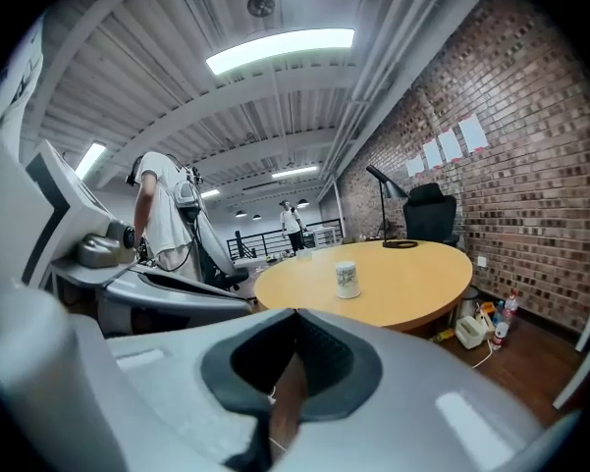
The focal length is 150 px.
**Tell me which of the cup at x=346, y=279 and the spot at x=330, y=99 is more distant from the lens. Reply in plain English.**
Comparing the cup at x=346, y=279 with the spot at x=330, y=99, the object at greater depth is the spot at x=330, y=99.

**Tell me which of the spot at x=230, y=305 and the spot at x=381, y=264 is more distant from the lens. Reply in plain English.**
Comparing the spot at x=230, y=305 with the spot at x=381, y=264, the object at greater depth is the spot at x=381, y=264.

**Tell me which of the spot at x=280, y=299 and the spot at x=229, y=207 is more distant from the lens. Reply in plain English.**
Comparing the spot at x=280, y=299 with the spot at x=229, y=207, the object at greater depth is the spot at x=229, y=207.

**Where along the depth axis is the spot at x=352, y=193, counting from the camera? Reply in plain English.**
The spot at x=352, y=193 appears at a camera distance of 3.86 m.

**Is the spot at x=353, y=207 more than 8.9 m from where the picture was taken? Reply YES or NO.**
NO.

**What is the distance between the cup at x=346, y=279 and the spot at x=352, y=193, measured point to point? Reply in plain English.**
The real-world distance between the cup at x=346, y=279 and the spot at x=352, y=193 is approximately 3.99 m.

